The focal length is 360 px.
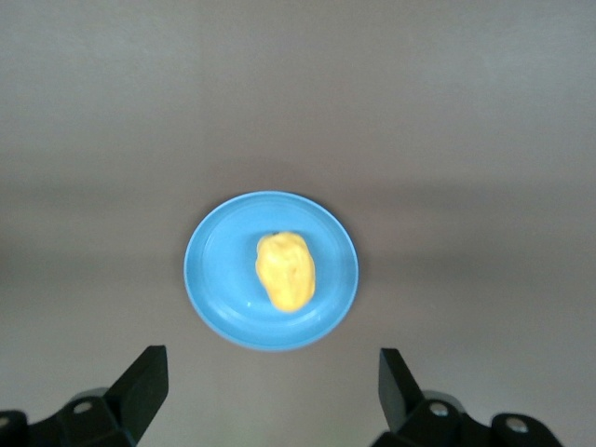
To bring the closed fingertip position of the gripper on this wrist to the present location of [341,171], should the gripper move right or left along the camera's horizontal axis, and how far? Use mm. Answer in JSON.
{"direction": "right", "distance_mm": 56}

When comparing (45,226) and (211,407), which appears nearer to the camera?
(45,226)

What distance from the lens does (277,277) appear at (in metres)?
0.37

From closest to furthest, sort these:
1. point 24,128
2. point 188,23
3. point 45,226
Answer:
1. point 188,23
2. point 24,128
3. point 45,226

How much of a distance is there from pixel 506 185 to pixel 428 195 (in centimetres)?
8.8

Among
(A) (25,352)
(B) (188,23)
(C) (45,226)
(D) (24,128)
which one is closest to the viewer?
(B) (188,23)

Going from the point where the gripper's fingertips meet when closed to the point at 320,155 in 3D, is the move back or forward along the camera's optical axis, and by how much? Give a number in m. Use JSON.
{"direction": "forward", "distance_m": 0.230}

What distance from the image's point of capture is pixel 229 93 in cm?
37.4

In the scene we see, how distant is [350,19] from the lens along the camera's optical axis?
35.3 cm

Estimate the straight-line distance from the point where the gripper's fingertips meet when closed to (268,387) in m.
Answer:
0.36

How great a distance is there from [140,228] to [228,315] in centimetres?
14.7

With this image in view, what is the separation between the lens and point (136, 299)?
0.45m

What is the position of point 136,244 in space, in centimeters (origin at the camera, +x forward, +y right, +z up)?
(42.4, -19.4, -2.3)

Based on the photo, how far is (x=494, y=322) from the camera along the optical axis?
0.46 metres

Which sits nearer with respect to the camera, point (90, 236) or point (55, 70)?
point (55, 70)

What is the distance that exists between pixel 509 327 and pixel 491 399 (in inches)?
4.54

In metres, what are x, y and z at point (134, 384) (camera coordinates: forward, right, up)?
(0.120, -0.056, -0.053)

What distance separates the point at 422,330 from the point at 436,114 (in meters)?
0.26

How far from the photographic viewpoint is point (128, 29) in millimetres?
356

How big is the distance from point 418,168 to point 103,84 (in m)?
0.35

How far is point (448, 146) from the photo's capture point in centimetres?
39.1

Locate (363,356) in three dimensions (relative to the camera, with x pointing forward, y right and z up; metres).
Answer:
(0.470, 0.083, -0.172)

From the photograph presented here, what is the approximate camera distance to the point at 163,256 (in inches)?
16.87

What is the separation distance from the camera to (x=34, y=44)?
0.36 meters

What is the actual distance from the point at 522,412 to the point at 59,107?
0.69 metres

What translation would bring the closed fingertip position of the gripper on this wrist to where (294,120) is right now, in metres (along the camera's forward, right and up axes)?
(0.218, 0.005, 0.170)

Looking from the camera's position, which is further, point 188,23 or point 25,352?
point 25,352
